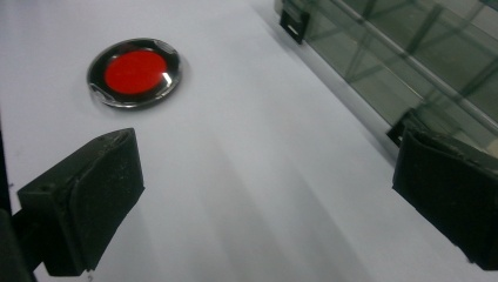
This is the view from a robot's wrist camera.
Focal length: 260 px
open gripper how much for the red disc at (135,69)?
Just about 1.5 inches.
